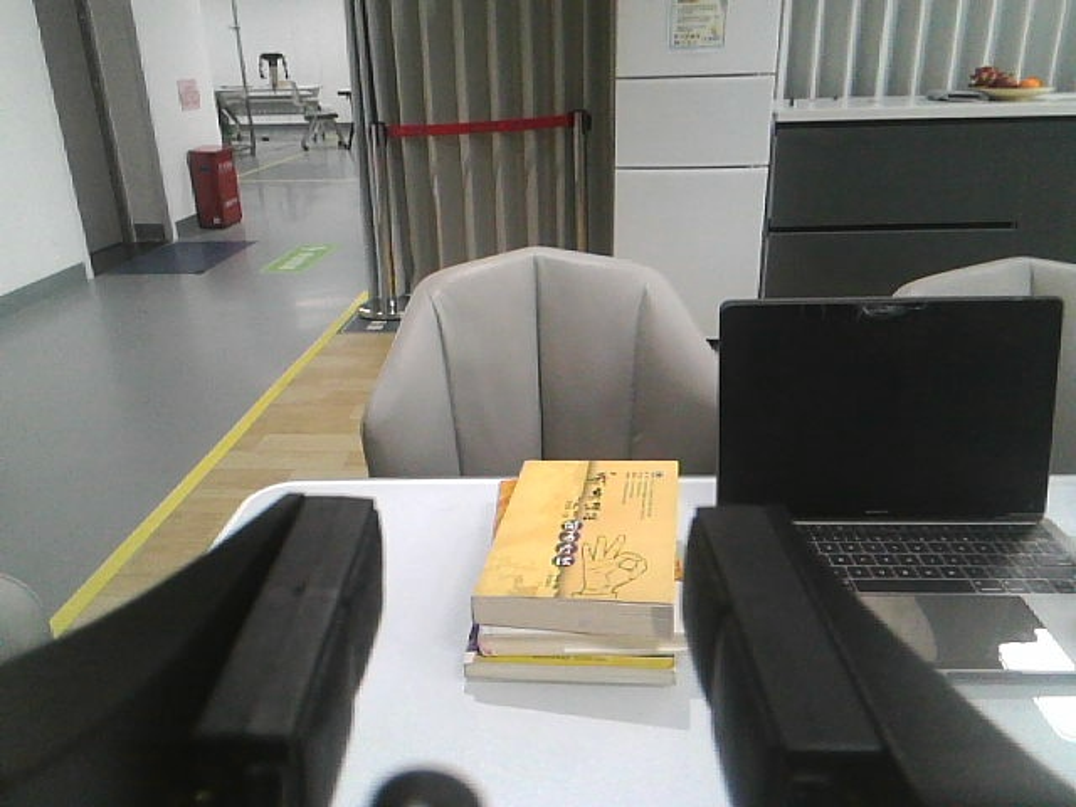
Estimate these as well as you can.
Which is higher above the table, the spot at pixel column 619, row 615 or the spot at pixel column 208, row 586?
the spot at pixel column 208, row 586

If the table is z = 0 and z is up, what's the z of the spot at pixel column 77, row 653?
around 384mm

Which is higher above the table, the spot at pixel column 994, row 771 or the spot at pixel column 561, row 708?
the spot at pixel column 994, row 771

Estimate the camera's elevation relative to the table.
around 432mm

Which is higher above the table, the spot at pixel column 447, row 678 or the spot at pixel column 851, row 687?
the spot at pixel column 851, row 687

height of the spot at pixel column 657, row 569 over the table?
around 68mm

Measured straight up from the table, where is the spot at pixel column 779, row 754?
around 375mm

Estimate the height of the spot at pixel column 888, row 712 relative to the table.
around 376mm

